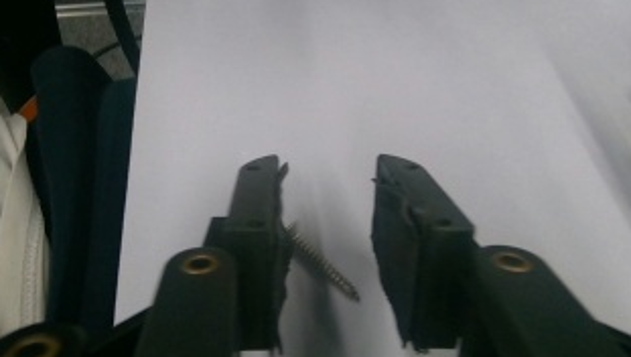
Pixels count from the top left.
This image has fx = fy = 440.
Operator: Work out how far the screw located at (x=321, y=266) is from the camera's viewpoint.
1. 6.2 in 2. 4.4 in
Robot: 2.
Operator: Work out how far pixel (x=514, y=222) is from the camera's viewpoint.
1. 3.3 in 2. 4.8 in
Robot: 2.
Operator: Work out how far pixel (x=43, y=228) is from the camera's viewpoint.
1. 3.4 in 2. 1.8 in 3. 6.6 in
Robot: 3.
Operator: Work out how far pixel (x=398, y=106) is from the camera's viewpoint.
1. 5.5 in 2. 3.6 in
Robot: 1.
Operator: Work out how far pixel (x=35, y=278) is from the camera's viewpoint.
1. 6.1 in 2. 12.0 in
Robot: 1.
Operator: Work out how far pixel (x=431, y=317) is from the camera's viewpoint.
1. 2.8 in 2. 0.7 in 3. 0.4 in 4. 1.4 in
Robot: 1.
